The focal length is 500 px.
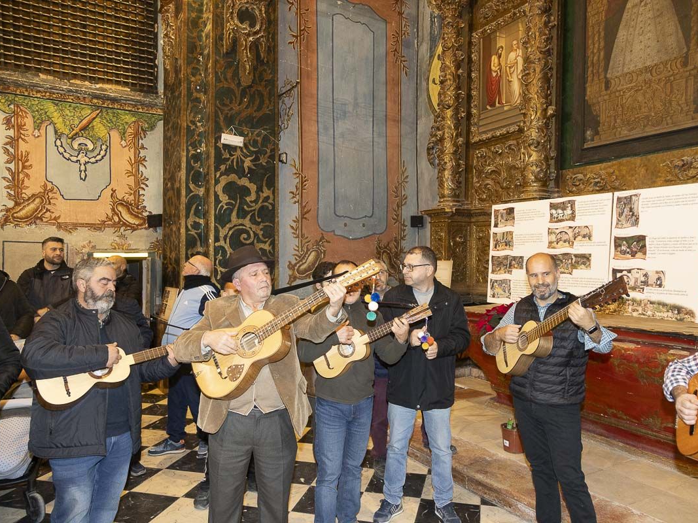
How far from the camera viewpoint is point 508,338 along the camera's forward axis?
10.3 feet

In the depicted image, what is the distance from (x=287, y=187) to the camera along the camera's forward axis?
7235 mm

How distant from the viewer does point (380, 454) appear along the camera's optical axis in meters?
4.41

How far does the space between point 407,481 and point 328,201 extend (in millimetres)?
4430

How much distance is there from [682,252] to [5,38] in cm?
838

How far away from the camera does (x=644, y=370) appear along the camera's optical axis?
13.8 ft

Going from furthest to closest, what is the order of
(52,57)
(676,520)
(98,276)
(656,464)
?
(52,57) > (656,464) > (676,520) > (98,276)

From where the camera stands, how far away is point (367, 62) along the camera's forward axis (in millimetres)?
7830

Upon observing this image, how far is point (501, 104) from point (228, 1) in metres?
3.87

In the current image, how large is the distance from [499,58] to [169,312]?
5739 millimetres

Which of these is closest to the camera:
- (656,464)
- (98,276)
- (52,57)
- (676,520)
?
(98,276)

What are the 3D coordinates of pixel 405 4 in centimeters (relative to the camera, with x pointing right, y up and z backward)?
(93, 425, -819)

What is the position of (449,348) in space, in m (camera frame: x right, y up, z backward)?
(0.67, -0.58, -3.30)

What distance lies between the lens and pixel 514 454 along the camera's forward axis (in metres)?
4.44

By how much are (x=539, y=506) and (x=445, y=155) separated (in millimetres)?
5411

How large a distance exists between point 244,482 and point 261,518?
0.69 ft

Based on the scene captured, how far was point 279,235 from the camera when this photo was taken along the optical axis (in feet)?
23.5

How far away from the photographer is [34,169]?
6.77 metres

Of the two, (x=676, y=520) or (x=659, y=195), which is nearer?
(x=676, y=520)

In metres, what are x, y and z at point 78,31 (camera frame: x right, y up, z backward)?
(-3.86, 3.29, -7.10)

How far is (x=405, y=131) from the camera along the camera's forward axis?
26.9ft

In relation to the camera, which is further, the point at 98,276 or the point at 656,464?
the point at 656,464

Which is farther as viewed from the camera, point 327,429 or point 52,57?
point 52,57
